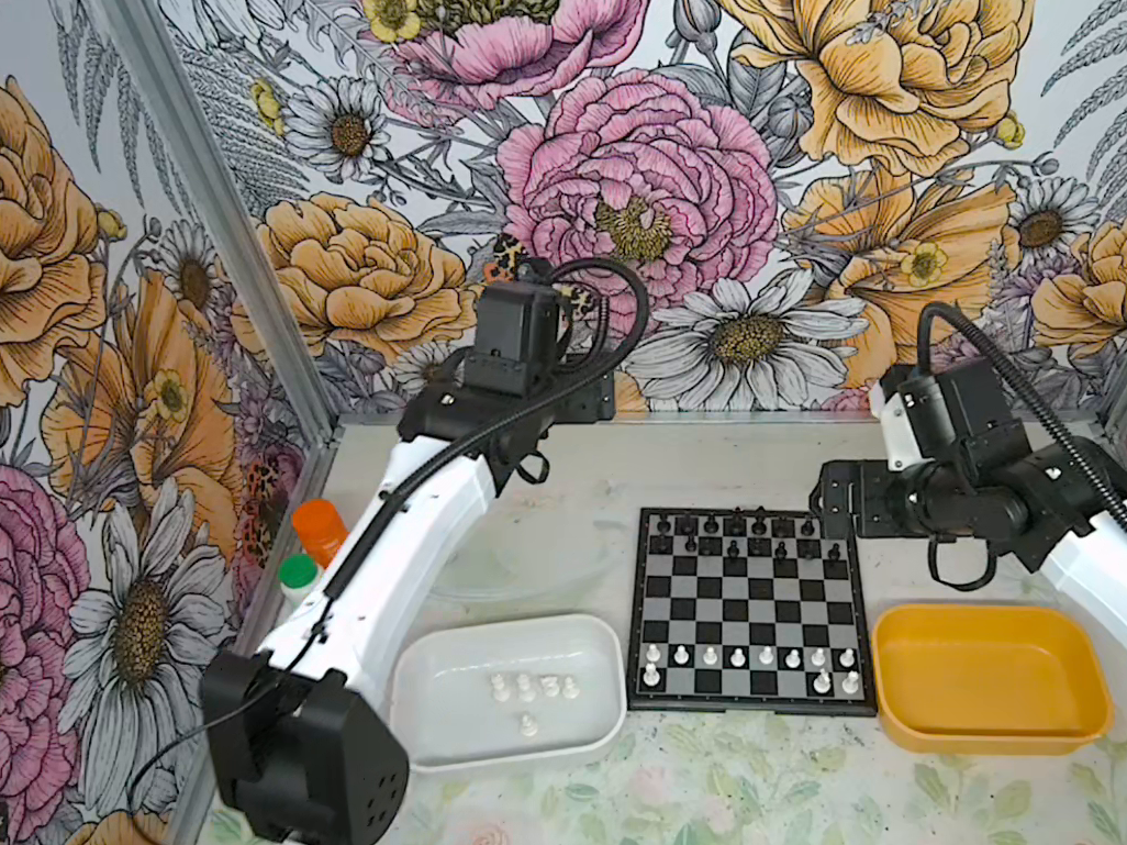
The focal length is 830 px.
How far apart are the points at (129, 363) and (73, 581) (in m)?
0.23
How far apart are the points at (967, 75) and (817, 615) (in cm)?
63.4
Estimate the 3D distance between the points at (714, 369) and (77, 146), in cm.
77.0
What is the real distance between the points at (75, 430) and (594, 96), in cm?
62.5
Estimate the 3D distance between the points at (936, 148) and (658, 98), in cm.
33.1
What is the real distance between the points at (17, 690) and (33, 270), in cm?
36.1
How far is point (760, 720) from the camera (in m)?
0.94
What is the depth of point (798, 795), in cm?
88.2
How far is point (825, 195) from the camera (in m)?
1.02
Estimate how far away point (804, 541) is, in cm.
108.6
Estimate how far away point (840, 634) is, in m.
0.99
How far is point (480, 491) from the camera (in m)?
0.57
